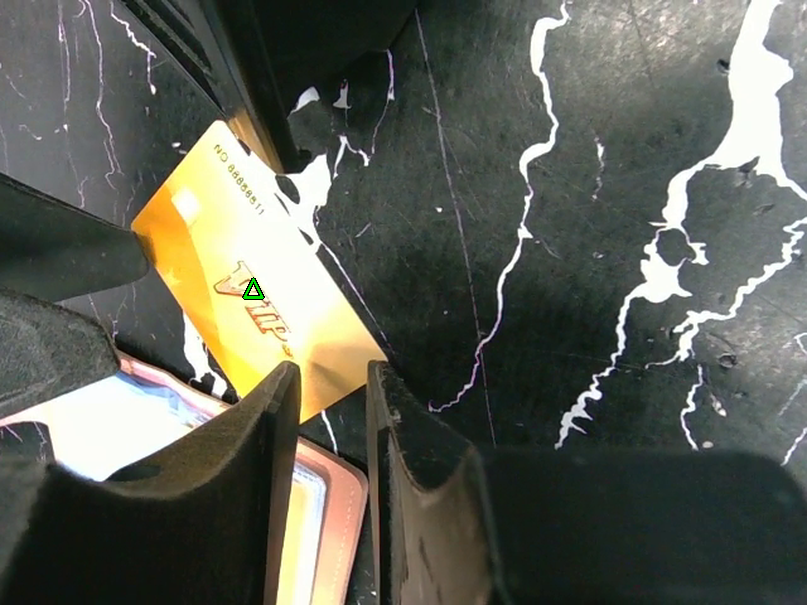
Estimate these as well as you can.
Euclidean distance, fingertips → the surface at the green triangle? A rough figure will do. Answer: 38 millimetres
